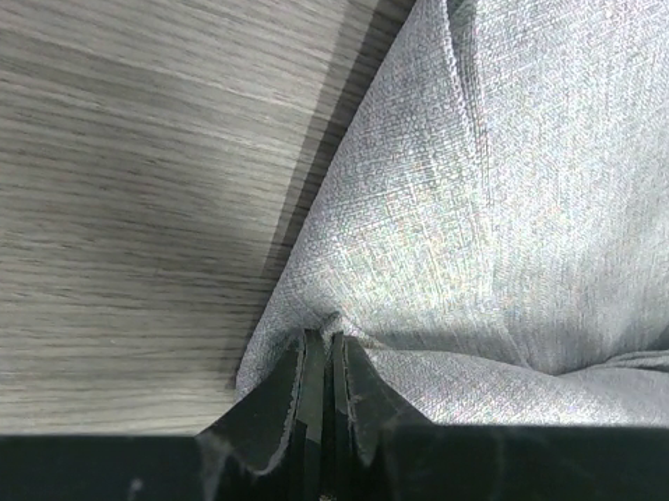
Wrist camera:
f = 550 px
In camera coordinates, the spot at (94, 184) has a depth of 0.109 metres.
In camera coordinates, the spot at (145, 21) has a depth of 0.101 metres.
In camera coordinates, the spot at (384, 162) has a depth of 0.131 metres.
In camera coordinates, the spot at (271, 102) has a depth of 0.119 metres.
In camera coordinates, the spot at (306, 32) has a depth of 0.116 metres.
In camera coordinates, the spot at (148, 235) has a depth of 0.119 metres.
